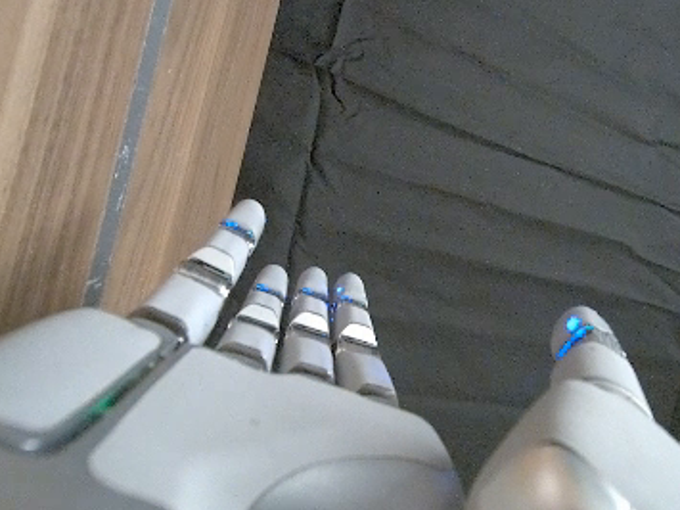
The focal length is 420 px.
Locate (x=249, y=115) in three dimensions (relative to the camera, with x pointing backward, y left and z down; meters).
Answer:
(-0.476, 0.093, -0.137)

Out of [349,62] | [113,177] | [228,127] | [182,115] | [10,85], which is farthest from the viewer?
[349,62]

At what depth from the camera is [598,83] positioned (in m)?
0.667

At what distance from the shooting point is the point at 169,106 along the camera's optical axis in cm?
27.1

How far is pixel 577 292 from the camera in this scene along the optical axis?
66.9 centimetres

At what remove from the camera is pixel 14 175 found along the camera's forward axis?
0.160m

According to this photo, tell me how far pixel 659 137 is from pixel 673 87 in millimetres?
82

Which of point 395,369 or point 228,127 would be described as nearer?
point 228,127

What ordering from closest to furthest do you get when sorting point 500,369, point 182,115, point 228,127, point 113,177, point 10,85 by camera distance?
1. point 10,85
2. point 113,177
3. point 182,115
4. point 228,127
5. point 500,369

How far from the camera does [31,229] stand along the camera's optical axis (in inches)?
6.91

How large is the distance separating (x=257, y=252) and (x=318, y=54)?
0.261 metres

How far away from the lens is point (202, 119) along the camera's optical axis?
33.2 cm

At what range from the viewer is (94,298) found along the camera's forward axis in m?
0.235

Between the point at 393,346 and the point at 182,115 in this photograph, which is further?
the point at 393,346

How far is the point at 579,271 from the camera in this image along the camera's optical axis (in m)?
0.669

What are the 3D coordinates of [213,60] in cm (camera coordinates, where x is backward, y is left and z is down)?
(-33.0, 9.0, -13.1)

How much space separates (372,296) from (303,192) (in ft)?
0.546

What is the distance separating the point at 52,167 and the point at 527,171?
63.4cm

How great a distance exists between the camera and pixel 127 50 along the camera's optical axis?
0.213 m

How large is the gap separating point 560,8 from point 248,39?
0.536 m

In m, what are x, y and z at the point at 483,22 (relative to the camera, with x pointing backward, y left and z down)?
(-0.638, -0.223, -0.328)

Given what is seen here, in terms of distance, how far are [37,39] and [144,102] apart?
0.084m

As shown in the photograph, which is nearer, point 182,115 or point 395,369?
point 182,115
